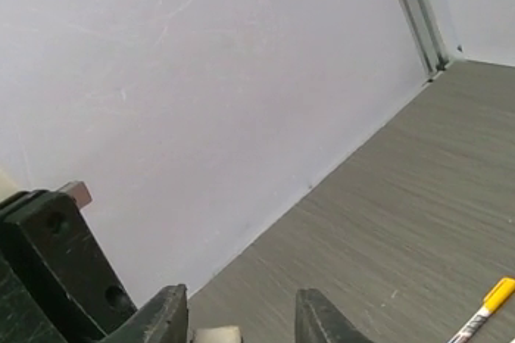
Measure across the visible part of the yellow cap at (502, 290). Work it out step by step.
Actual size: about 3.9 cm
Opposite edges: (485, 308), (514, 279)
Size in pixels = sqrt((514 - 485)^2 + (308 - 279)^2) = 41 px
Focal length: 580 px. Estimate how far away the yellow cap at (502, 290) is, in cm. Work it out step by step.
Distance = focal length * actual size / size in pixels = 580 * 3.9 / 41 = 55.2 cm
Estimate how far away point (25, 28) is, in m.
0.64
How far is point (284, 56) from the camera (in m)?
0.81
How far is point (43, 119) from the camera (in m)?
0.69
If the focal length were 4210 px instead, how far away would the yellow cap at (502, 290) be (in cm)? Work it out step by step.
Distance = focal length * actual size / size in pixels = 4210 * 3.9 / 41 = 400.5 cm
